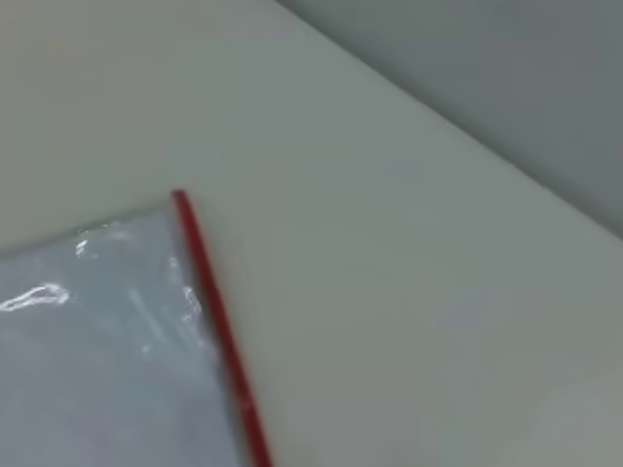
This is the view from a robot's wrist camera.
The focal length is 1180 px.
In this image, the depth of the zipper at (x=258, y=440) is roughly 695 millimetres.
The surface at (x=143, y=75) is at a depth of 818 millimetres.
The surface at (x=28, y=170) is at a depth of 771 millimetres.
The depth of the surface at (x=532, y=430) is 718 millimetres.
